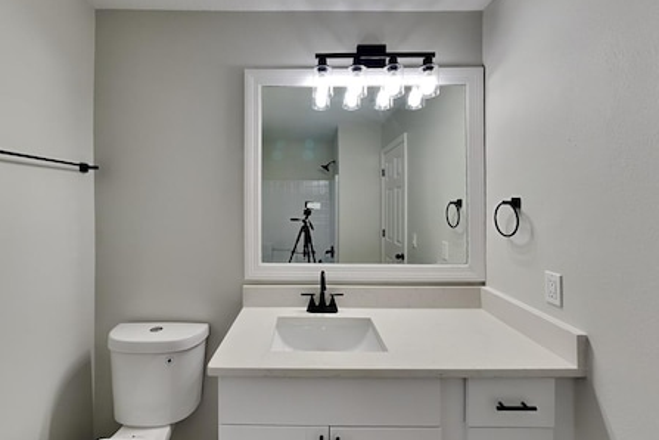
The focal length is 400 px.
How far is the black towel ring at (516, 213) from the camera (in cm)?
158.5
